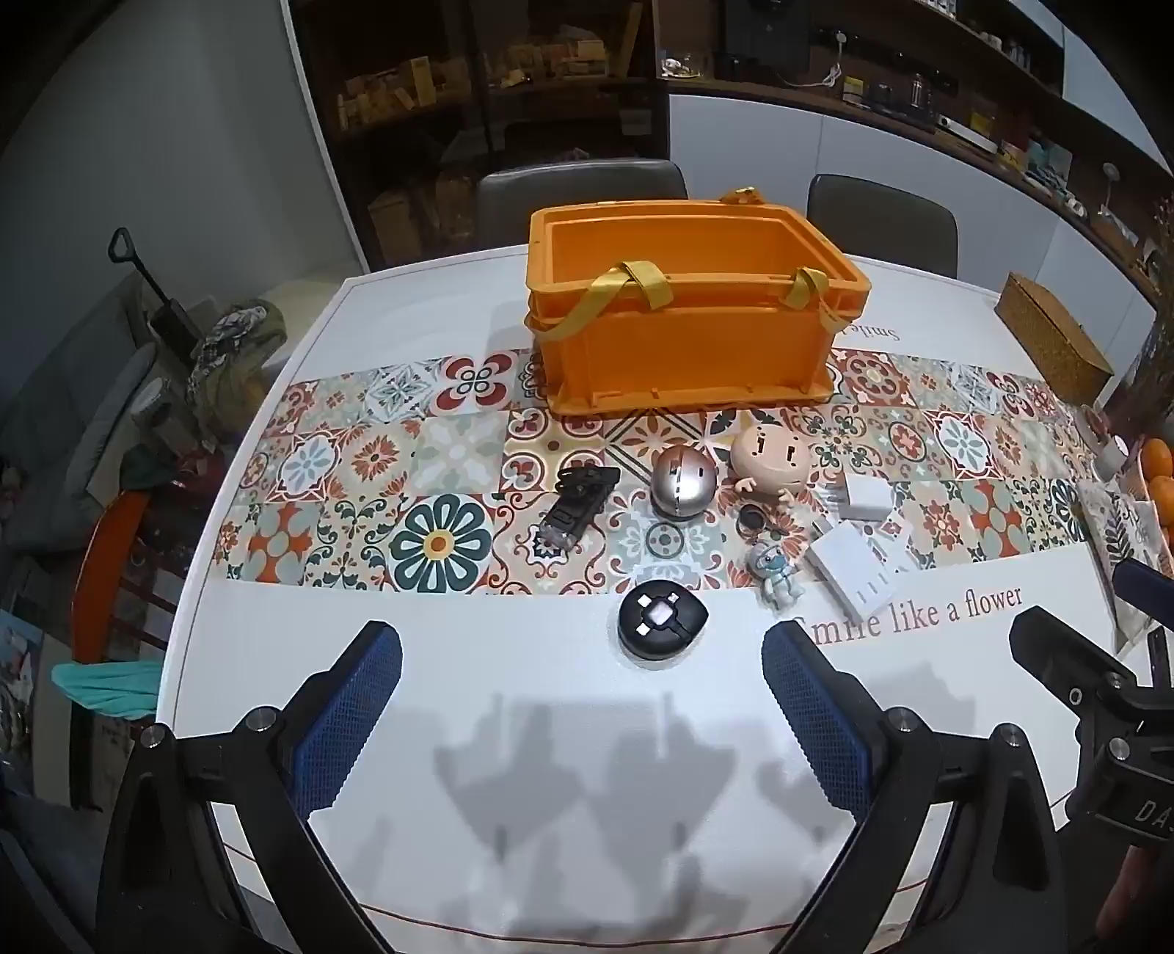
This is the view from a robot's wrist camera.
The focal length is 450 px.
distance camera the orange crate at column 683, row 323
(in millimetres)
Roughly 337mm.
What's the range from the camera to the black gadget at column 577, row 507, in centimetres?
The depth is 34.5cm.
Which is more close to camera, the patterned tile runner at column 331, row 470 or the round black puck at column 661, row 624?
Pretty sure it's the round black puck.
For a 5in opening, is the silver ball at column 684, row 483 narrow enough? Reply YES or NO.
YES.
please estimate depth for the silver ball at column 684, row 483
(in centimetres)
Approximately 34.1cm.
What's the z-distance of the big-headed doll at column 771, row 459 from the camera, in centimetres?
Estimated at 33.8cm.
